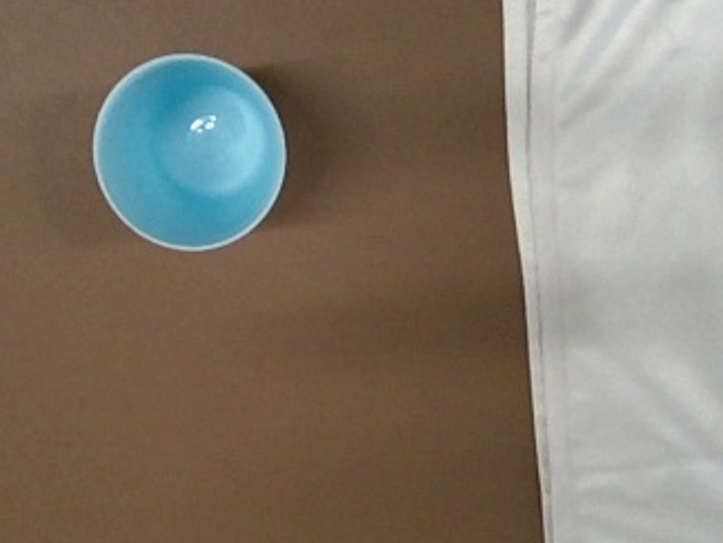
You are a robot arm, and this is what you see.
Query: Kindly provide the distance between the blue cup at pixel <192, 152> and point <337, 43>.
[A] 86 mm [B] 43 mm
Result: [A]
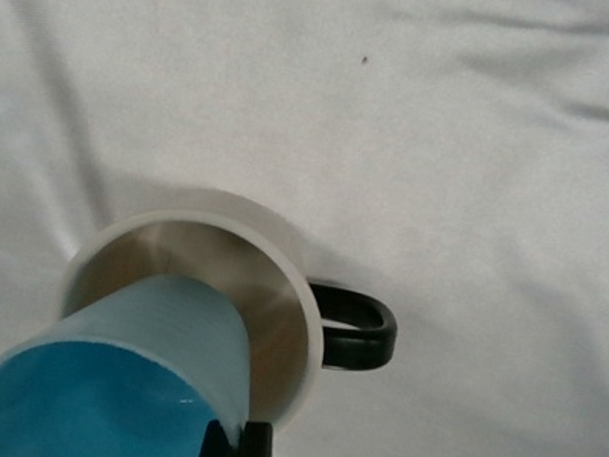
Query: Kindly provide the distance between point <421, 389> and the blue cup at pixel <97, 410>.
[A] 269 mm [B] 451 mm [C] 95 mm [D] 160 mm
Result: [D]
